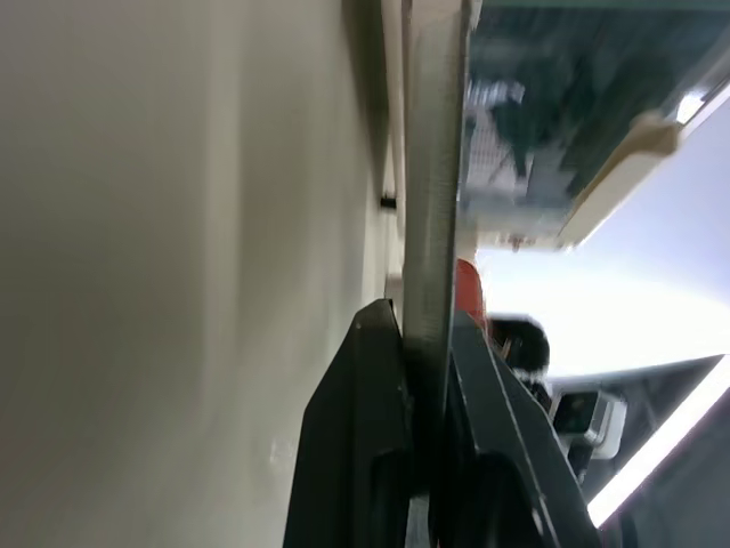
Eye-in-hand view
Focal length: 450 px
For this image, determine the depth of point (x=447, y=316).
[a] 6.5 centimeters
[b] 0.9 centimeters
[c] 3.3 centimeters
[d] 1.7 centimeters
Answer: a
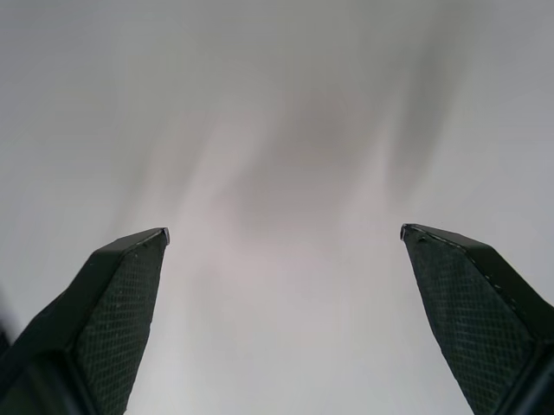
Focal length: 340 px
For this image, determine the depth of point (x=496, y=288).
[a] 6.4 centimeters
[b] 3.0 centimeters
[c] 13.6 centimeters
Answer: a
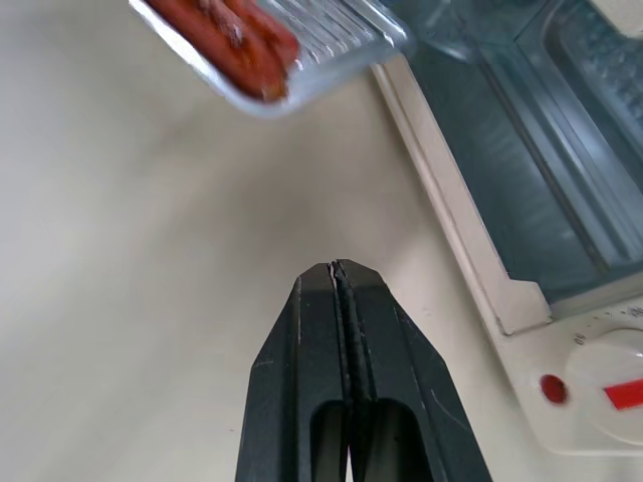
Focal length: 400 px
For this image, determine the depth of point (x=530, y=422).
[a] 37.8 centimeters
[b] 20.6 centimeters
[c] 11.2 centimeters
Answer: b
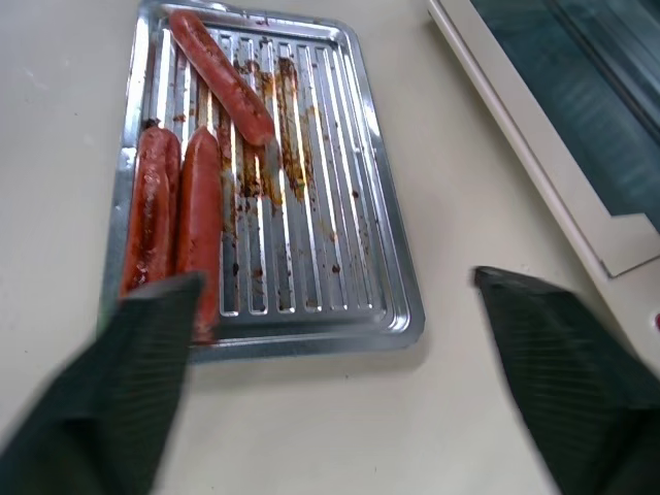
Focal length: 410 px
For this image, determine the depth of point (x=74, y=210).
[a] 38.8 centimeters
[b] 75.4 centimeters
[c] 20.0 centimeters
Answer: c
